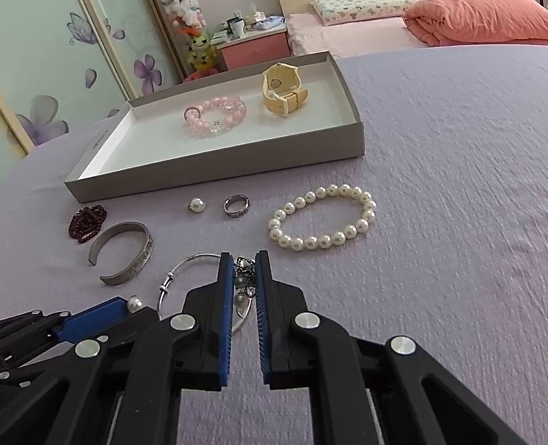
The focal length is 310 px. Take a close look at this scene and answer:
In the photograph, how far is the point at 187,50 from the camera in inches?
74.94

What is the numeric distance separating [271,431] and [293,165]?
0.209m

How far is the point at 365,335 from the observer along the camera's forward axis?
16.2 cm

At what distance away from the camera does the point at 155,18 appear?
1.748m

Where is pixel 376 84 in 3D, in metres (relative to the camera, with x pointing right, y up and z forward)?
(0.133, 0.168, 0.345)

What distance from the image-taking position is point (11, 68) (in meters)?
0.671

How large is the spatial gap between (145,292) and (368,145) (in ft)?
0.752

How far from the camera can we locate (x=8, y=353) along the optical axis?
0.117 meters

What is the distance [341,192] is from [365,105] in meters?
0.145

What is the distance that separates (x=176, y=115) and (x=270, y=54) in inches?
65.28

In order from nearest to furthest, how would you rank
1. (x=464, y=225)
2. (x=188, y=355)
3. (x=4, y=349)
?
(x=188, y=355) → (x=4, y=349) → (x=464, y=225)

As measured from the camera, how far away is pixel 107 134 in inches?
15.04

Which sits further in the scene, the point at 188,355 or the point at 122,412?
the point at 188,355

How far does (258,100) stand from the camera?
14.89 inches

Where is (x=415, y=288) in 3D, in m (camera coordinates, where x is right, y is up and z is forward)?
(0.086, -0.042, 0.173)

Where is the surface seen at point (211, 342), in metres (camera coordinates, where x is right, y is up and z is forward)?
(-0.016, -0.032, 0.075)

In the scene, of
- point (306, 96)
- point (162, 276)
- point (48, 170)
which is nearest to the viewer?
point (162, 276)

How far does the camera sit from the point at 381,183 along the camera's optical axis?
0.236 m

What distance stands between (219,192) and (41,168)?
41.0 centimetres

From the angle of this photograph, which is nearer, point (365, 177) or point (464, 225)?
point (464, 225)

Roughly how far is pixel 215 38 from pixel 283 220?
1.932 meters

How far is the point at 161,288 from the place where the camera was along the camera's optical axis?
0.209m
